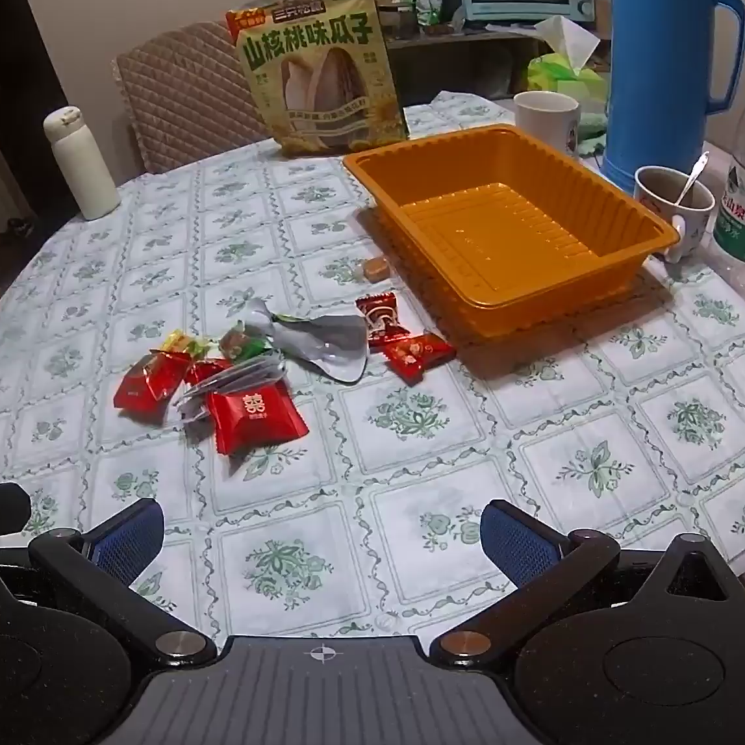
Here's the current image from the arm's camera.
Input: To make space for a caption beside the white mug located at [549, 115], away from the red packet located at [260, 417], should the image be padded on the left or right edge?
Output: right
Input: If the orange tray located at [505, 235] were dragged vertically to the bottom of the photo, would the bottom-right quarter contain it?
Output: yes
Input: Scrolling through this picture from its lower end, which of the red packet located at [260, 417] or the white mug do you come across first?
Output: the red packet
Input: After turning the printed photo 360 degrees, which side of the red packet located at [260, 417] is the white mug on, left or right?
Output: right
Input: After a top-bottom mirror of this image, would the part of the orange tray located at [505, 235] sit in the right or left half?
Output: right
